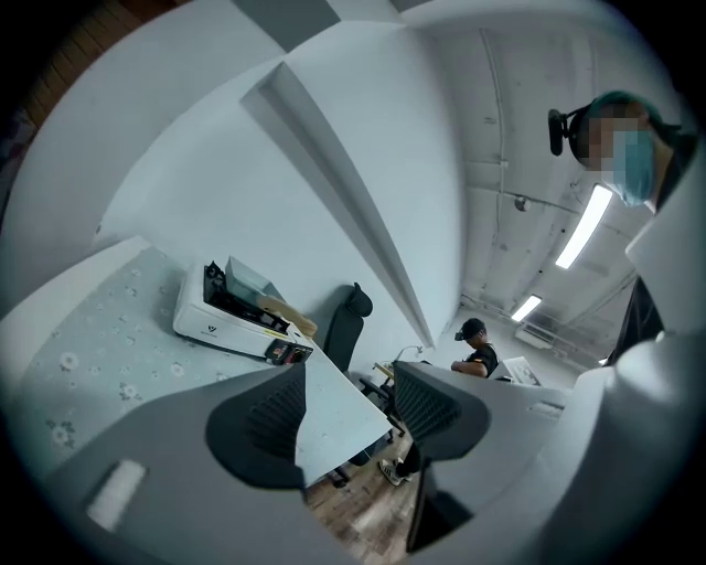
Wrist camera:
The spot at pixel (381, 436) appears at a camera distance of 0.3m.
Of the spot at pixel (343, 428) and the spot at pixel (432, 270), the one sitting further away is the spot at pixel (432, 270).
Seen from the camera, the spot at pixel (331, 241) lies at a depth of 0.8m.
The spot at pixel (457, 157) lies at roughly 1.2m from the camera.
The spot at pixel (417, 334) appears at a camera distance of 2.7m.
The camera sees the spot at pixel (419, 244) at a depth of 1.2m.
The spot at pixel (419, 244) and the spot at pixel (417, 334) sit about 2.0m from each other.
